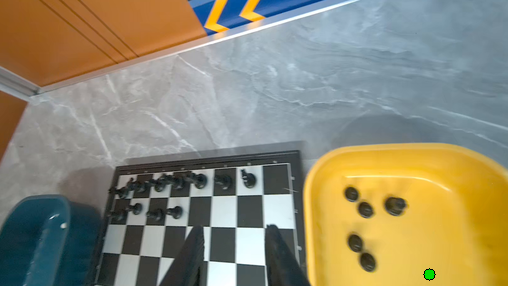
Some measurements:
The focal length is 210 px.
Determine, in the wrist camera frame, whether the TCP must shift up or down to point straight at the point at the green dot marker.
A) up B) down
B)
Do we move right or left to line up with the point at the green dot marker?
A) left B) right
B)
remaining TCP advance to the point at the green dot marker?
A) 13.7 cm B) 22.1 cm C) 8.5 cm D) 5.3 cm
D)
